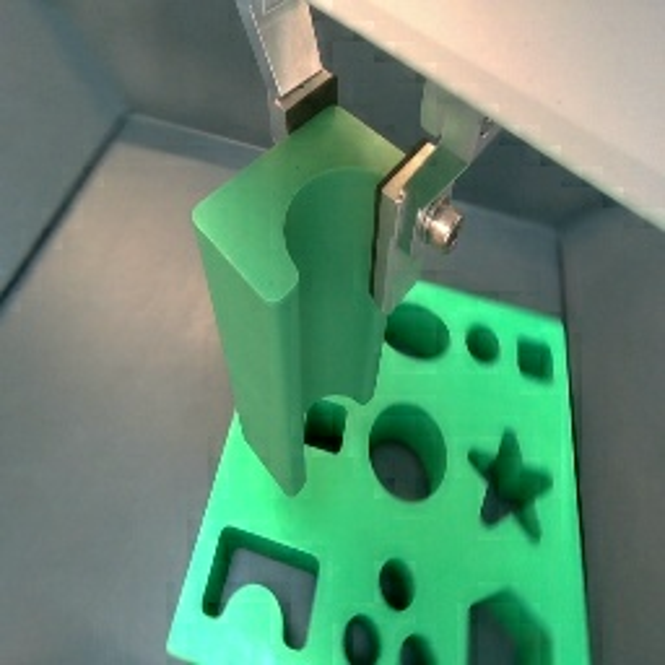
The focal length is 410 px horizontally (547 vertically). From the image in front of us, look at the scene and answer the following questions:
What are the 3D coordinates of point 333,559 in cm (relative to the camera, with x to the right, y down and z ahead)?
(0.5, 10.1, 23.9)

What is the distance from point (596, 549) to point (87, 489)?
37.0 cm

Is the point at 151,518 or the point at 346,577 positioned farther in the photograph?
the point at 151,518

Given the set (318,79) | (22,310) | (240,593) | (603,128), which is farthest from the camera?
(22,310)

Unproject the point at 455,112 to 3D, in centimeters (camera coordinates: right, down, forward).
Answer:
(3.2, -4.0, 9.8)

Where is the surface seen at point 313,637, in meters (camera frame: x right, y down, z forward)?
(-0.007, 0.127, 0.222)

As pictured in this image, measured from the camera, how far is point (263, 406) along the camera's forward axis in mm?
143

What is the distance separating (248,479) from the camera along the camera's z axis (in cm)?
25.7

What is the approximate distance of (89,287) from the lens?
1.229 feet

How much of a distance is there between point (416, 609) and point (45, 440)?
0.287 m

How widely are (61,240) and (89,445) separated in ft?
0.583

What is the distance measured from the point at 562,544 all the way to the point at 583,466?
0.291ft

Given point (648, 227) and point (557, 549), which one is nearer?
point (557, 549)

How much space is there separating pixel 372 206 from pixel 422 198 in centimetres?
2.3

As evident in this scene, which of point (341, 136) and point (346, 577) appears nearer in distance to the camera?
point (341, 136)

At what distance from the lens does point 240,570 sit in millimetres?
273

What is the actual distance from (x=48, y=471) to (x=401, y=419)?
266 mm

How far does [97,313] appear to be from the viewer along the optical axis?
363mm

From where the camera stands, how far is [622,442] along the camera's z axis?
0.295 meters

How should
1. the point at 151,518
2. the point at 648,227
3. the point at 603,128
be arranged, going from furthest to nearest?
the point at 648,227, the point at 151,518, the point at 603,128

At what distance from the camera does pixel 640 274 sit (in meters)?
0.325

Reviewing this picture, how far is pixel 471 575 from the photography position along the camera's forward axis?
0.782ft

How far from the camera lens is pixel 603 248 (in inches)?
14.41
